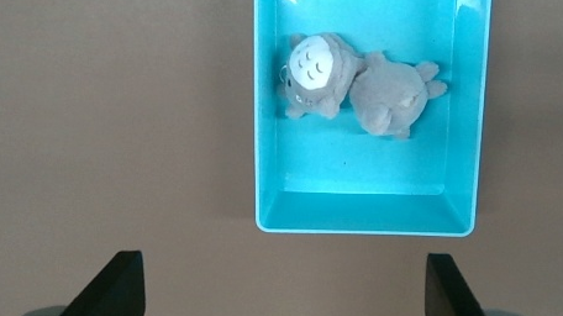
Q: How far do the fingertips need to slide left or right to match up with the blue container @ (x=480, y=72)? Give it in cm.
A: right: 18.5
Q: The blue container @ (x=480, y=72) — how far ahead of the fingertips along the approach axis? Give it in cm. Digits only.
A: 34.8
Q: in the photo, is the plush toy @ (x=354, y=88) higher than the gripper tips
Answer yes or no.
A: yes
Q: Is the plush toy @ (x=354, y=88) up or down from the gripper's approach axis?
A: up
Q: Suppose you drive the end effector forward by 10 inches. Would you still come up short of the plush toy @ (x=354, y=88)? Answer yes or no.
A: yes
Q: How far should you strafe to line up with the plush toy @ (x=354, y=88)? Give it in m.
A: right: 0.056
